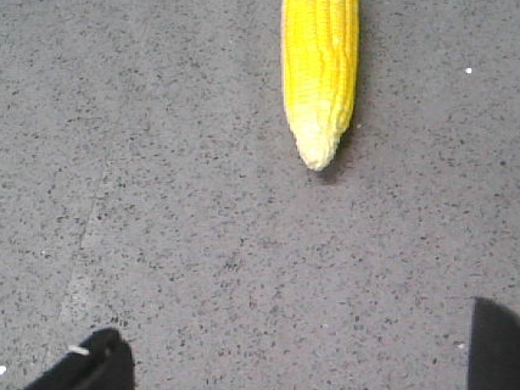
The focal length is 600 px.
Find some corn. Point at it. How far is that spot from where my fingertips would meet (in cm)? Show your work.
Where the fingertips would meet: at (308, 367), depth ≈ 11.7 cm
Corn: at (319, 12), depth ≈ 37.1 cm
Ahead = object depth - fingertip depth = 37.1 - 11.7 = 25.4 cm
Right of the fingertips ≈ 1.3 cm
Down from the fingertips ≈ -14.9 cm
Straight-line distance = sqrt(ahead^2 + right^2 + down^2) = sqrt(25.4^2 + 1.3^2 + (-14.9)^2) = 29.5 cm
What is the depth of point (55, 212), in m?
0.343
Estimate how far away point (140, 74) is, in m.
0.411
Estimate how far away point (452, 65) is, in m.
0.405
